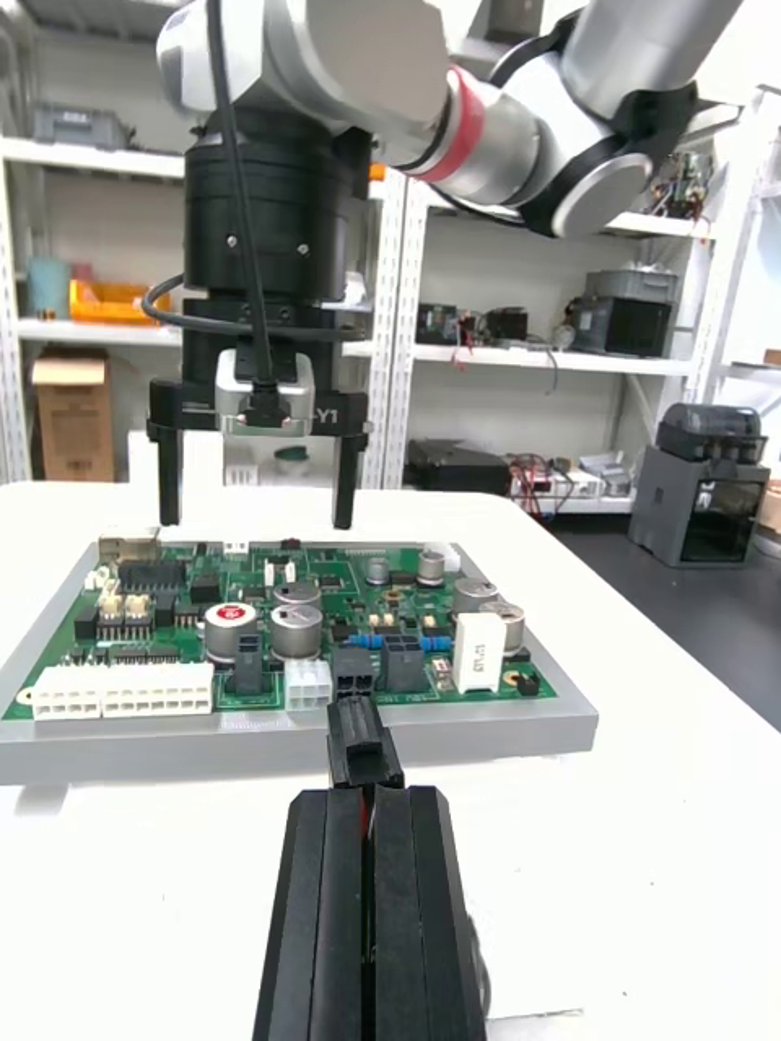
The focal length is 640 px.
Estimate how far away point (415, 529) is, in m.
0.842
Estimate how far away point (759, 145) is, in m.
2.655
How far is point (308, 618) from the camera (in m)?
0.230
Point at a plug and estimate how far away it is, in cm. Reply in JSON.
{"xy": [363, 755], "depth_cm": 12.2}
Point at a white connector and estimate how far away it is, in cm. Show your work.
Location: (311, 683)
Edges: (306, 660), (309, 710)
Size in the image = √((309 − 306)² + (710 − 660)²) = 50 px
True size ≈ 1.6 cm
Depth = focal length × true size / size in the image = 640 × 1.6 / 50 = 20.5 cm
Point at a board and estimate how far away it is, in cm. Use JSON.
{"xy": [163, 625], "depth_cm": 25.5}
